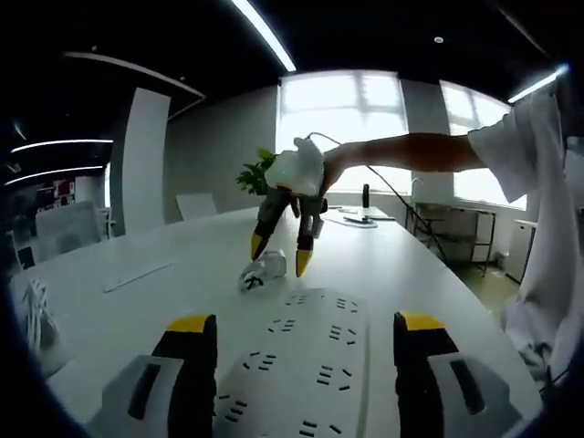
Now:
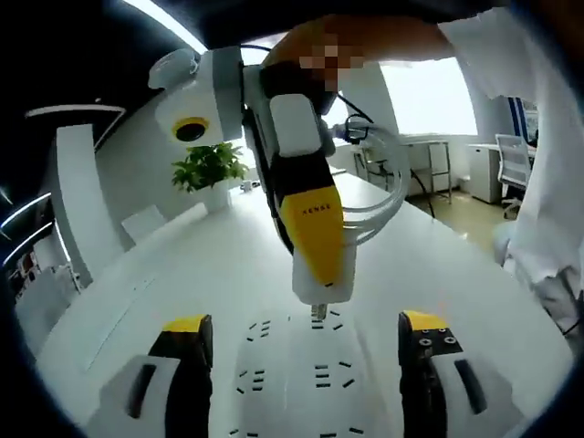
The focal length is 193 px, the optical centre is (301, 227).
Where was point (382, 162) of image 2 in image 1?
[431, 221]
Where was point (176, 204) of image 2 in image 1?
[232, 201]
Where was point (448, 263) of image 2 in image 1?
[447, 303]
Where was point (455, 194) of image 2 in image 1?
[491, 269]
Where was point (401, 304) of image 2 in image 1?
hidden
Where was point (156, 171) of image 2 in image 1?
[220, 164]
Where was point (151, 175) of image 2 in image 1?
[213, 166]
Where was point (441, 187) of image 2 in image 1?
[479, 258]
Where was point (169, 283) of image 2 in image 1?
[216, 258]
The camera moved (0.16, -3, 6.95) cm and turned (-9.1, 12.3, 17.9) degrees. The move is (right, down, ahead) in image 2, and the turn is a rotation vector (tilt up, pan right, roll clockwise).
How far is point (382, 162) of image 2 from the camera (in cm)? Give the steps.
Match in image 1: (431, 221)
Lens distortion: too large to triangulate
Depth ≈ 200.2 cm
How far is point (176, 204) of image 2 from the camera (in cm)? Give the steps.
Match in image 1: (232, 201)
Lens distortion: too large to triangulate
Depth ≈ 223.8 cm
